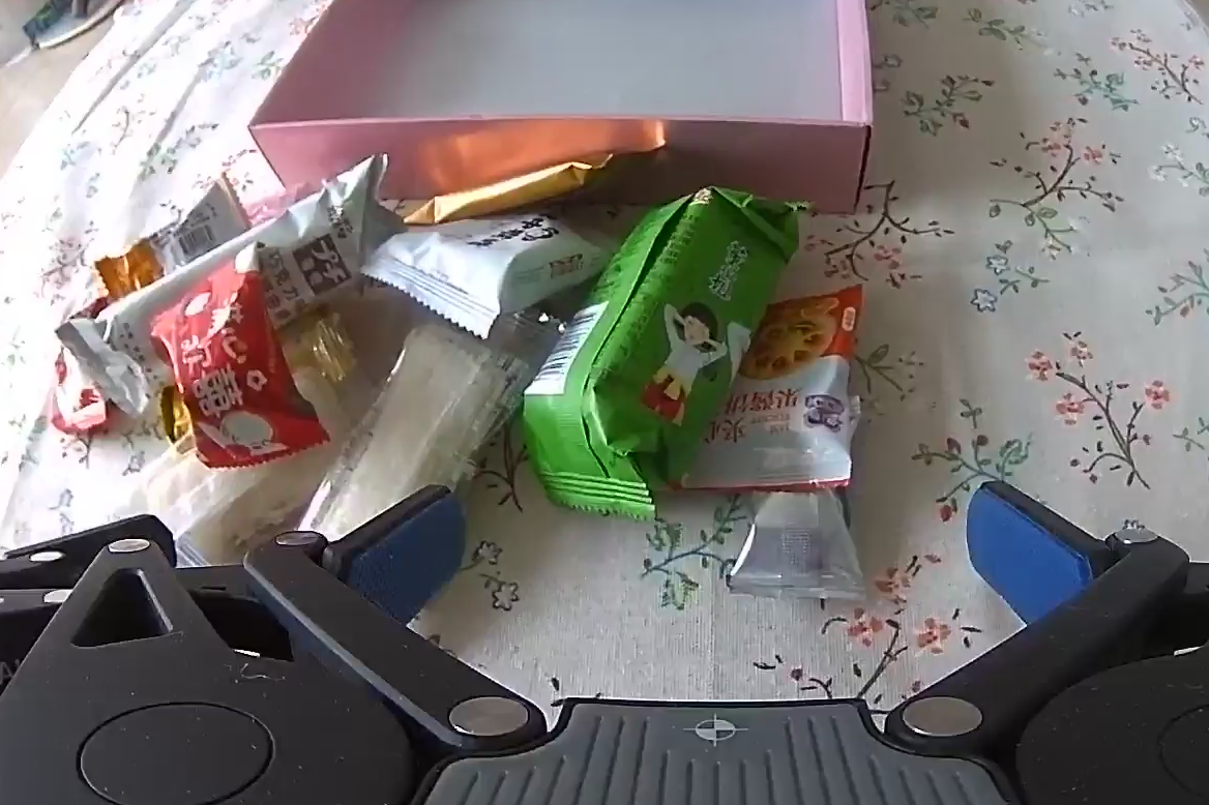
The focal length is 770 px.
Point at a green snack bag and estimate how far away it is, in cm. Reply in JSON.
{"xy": [621, 405], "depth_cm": 19.7}
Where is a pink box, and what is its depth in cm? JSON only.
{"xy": [690, 27], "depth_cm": 37.1}
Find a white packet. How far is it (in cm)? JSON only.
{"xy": [483, 269], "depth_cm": 22.6}
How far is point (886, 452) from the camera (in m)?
0.24
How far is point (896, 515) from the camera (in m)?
0.22
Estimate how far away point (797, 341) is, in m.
0.24
